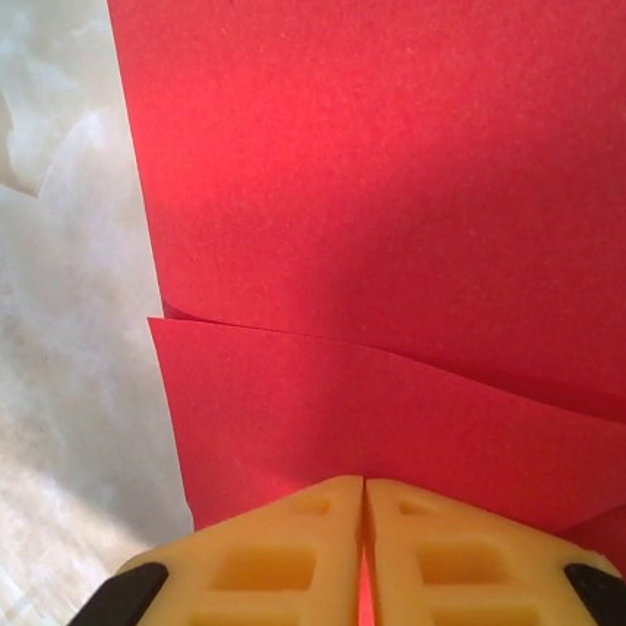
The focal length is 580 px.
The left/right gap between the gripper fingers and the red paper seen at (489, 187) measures 0.013 m right.
